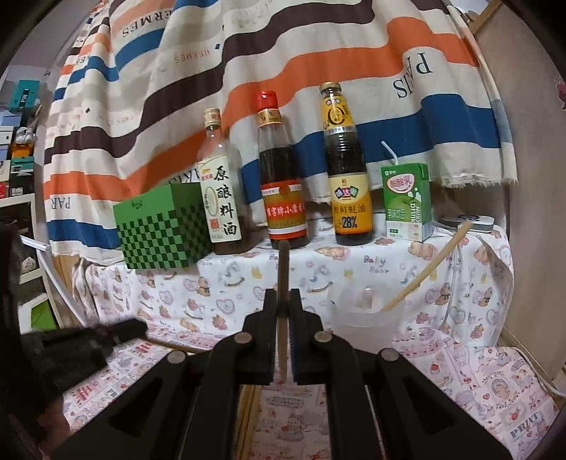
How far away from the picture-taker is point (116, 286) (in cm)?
40.8

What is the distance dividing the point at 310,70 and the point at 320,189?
19.8 cm

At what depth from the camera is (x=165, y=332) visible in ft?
1.214

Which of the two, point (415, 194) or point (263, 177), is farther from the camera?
point (263, 177)

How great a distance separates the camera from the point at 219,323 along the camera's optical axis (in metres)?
0.353

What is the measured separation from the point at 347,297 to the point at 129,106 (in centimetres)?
65.6

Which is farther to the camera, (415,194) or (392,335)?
(415,194)

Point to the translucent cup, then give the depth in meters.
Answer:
(364, 322), 0.196 meters

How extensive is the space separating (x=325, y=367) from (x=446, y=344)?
26.8 centimetres

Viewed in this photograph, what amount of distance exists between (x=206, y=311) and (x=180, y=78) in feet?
1.497

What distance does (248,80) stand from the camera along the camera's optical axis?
0.303 metres

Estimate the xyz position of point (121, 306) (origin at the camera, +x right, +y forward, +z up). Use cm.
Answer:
(-40.5, 42.0, -17.1)

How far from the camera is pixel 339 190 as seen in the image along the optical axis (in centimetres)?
28.0

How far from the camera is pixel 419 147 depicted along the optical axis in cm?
26.8

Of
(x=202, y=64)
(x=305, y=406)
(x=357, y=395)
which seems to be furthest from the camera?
(x=202, y=64)

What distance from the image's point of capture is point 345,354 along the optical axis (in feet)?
0.225

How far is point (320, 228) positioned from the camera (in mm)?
388

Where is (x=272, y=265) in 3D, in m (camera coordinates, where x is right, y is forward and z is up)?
(-0.013, 0.303, -0.037)
